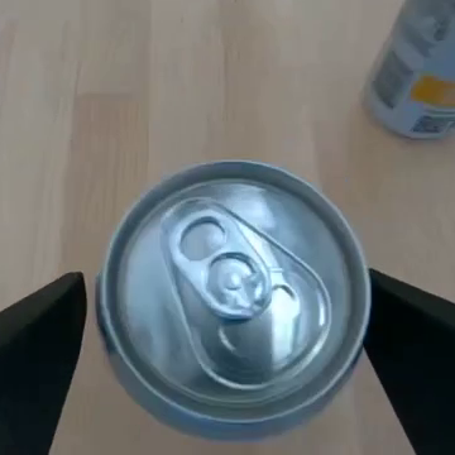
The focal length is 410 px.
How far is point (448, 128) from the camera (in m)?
0.211
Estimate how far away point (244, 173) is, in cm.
9.7
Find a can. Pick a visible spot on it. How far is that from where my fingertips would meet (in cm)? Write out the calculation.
Where the fingertips would meet: pixel (218, 294), depth ≈ 10.9 cm
Can: pixel (233, 285), depth ≈ 8.6 cm
Forward = object depth - fingertip depth = 8.6 - 10.9 = -2.3 cm
Right of the fingertips ≈ 0.1 cm
Down from the fingertips ≈ -0.6 cm
Distance = √(forward² + right² + down²) = √((-2.3)² + 0.1² + (-0.6)²) = 2.4 cm
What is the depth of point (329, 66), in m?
0.246
